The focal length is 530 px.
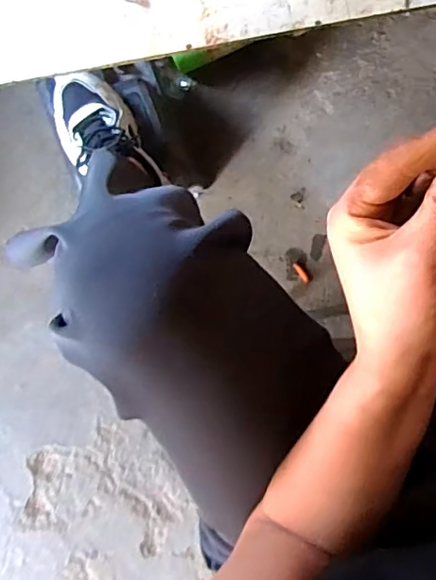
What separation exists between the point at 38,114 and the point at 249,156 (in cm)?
37.2

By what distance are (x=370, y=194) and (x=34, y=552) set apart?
1037 millimetres

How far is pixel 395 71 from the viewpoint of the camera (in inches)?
35.35

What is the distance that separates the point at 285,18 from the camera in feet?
1.616

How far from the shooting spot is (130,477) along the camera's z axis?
1.049 metres

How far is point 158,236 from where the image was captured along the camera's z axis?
13.11 inches

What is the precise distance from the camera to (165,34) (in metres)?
0.510

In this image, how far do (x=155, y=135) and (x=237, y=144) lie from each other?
20.8 centimetres

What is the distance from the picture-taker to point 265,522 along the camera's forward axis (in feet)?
1.343

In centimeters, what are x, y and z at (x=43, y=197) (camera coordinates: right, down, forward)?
(-30.3, -17.5, 98.5)

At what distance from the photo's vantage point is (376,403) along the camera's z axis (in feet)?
0.935

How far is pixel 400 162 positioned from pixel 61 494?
38.89 inches

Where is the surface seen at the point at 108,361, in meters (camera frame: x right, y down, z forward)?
(-0.060, 0.037, 0.334)

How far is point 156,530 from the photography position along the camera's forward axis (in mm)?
1049

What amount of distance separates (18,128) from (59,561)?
761mm

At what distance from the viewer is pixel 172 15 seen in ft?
1.656

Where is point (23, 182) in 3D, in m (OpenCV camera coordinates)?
(-0.336, -0.200, 0.979)

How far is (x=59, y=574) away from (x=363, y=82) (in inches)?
40.38
